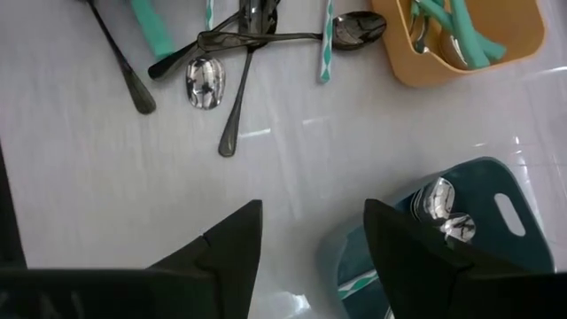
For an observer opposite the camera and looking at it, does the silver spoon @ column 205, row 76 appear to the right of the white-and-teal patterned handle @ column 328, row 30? Yes
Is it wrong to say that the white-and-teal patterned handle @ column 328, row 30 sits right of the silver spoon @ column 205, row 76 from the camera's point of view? No
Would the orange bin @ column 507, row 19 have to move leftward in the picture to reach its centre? Yes
